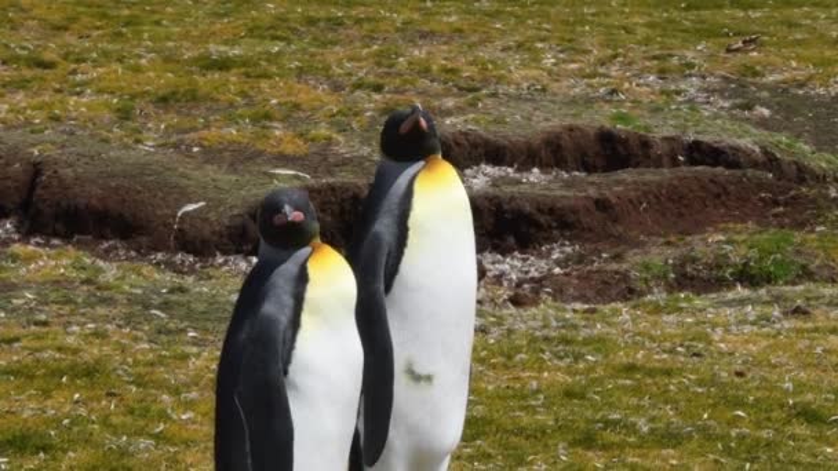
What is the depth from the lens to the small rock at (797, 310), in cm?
1910.9
